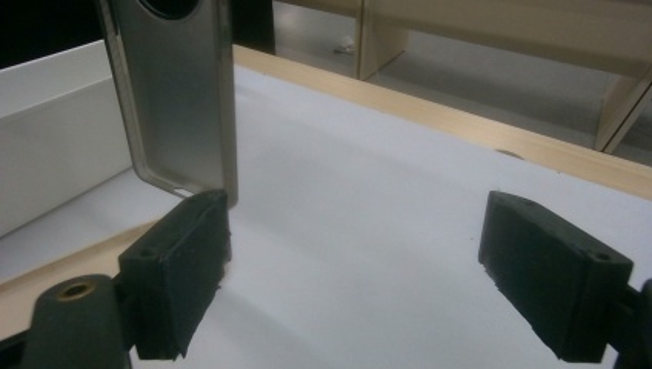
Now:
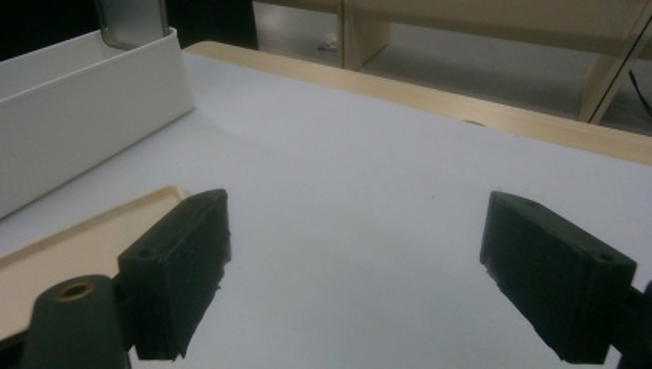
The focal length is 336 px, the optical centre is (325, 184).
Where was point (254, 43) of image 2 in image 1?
[272, 46]
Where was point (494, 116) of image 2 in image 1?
[525, 145]
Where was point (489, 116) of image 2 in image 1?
[520, 145]
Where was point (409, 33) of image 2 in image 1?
[427, 40]
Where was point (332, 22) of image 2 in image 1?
[350, 25]
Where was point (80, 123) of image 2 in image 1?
[93, 132]
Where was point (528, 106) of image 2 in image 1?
[544, 124]
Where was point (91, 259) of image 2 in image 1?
hidden
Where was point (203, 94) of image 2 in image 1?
hidden
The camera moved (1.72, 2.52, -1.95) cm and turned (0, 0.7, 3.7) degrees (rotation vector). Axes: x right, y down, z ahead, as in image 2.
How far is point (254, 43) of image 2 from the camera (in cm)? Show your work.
Match in image 1: (272, 46)
Lens distortion: small
Corrected for the turn = (272, 46) rotated by (0, -0.7, -3.7) degrees = (259, 50)
Parallax in y = 50 − 43 = 7 px, too small to triangulate
Estimated depth ≈ 148.1 cm
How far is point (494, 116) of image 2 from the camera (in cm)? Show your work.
Match in image 1: (525, 145)
Lens distortion: small
Corrected for the turn = (525, 145) rotated by (0, -0.7, -3.7) degrees = (517, 133)
Parallax in x = 517 − 494 = 23 px
Pixels from centre = 517 − 325 = 192 px
Depth = (focal length × move right − pixels from centre × move ahead) / parallax = (336 × 1.72 − 192 × (-1.95)) / 23 = (577.92 − (-374.4)) / 23 = 952.32 / 23 = 41.4 cm
